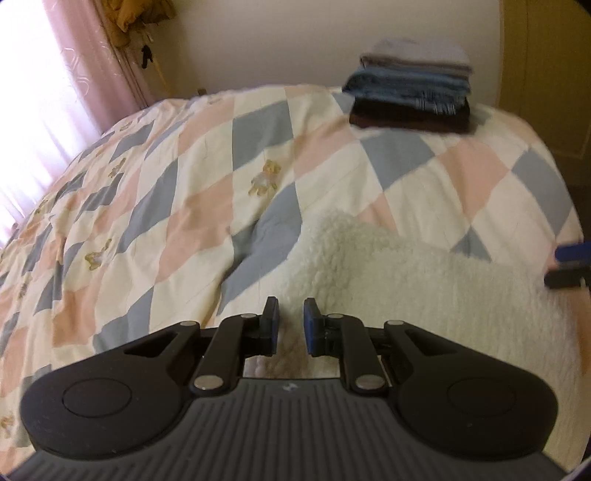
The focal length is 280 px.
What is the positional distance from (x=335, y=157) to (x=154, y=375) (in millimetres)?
419

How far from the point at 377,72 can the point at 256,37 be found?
51.46 inches

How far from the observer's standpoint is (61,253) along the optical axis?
449mm

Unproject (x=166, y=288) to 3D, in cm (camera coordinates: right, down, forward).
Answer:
(-16.6, 7.0, 33.7)

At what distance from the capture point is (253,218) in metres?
0.399

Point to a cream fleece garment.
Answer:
(406, 289)

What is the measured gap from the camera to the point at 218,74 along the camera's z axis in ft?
5.306

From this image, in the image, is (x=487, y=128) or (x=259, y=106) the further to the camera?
(x=259, y=106)

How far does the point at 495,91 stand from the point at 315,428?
1.651 m

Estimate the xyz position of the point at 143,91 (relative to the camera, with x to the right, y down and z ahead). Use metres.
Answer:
(-0.999, -0.980, 1.486)

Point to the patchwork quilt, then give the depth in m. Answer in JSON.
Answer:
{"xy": [207, 192], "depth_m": 0.447}

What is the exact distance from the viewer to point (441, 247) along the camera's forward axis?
0.960 feet

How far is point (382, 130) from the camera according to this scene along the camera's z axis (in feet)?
1.567

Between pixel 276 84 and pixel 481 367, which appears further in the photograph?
pixel 276 84

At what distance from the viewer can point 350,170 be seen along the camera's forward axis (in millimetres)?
400

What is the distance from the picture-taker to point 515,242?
25.9 cm

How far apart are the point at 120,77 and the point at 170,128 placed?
4.097ft

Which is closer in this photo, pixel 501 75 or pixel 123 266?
pixel 123 266

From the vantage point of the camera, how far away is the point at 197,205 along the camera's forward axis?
43.4cm
